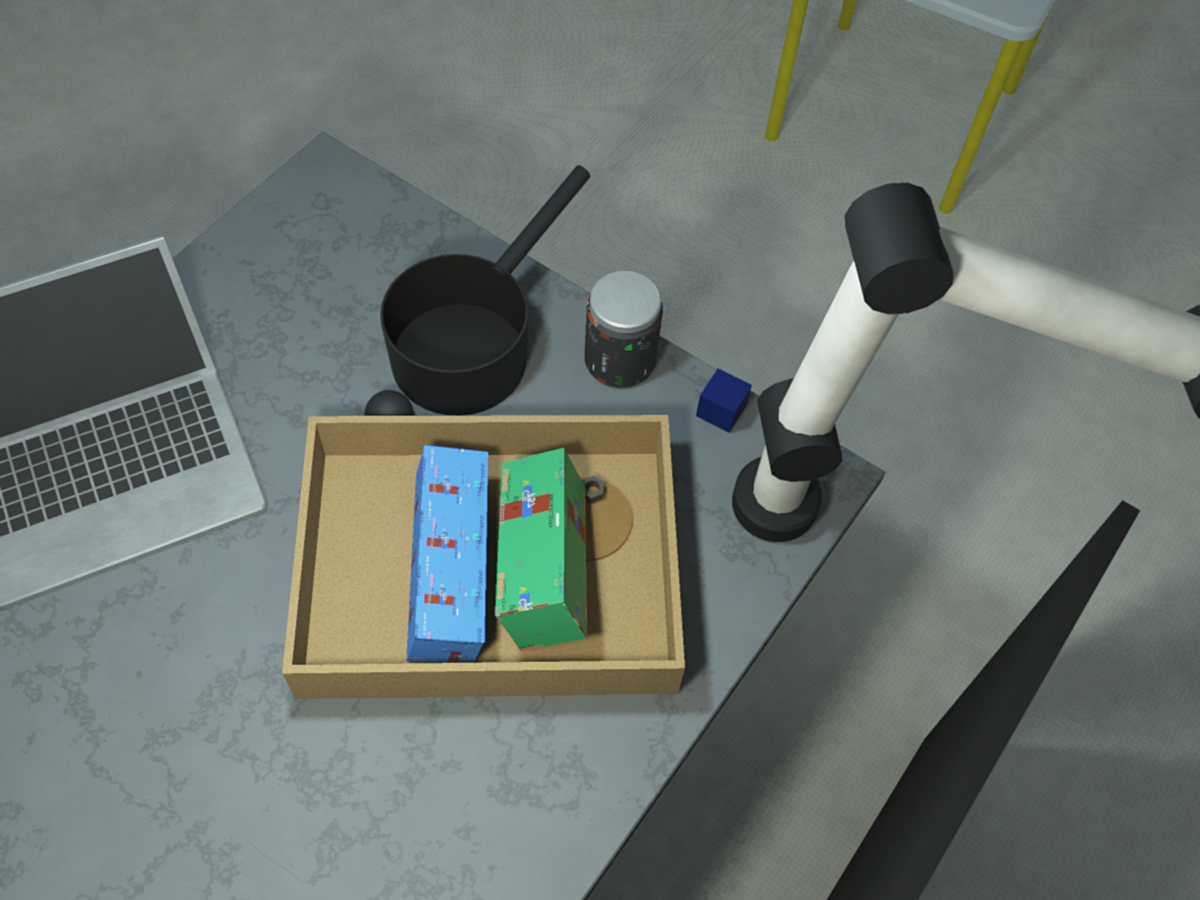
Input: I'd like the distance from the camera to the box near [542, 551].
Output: I'd estimate 4.2 feet.
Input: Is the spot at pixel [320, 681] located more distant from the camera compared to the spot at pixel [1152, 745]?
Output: No
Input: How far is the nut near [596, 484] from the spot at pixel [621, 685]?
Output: 0.8 feet or so.
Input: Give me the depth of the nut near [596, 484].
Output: It's roughly 4.7 feet from the lens.
